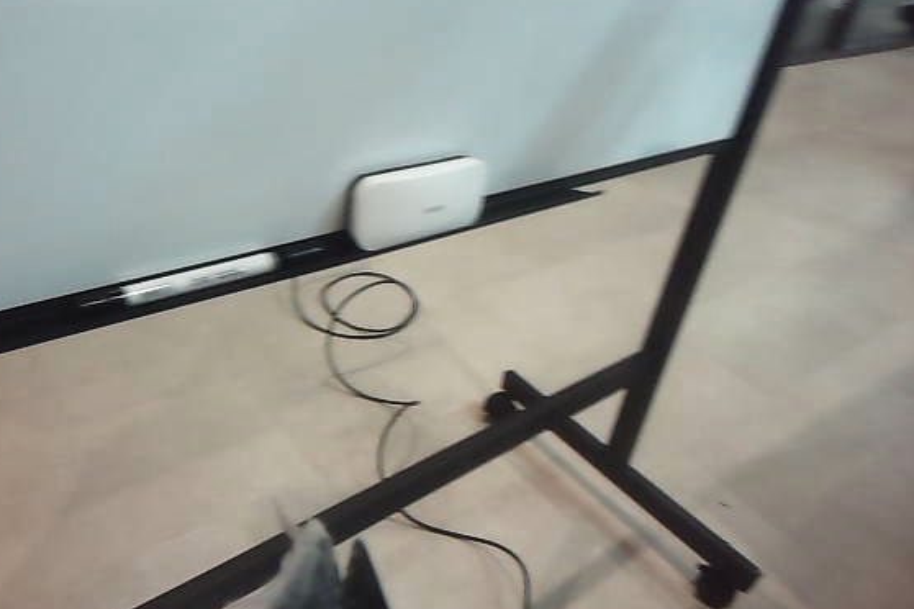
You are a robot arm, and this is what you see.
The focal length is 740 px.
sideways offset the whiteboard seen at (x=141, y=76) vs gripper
Left by 6.0 inches
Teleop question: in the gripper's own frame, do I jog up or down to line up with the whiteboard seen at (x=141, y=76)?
Down
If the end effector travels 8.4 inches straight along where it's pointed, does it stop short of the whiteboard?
Yes
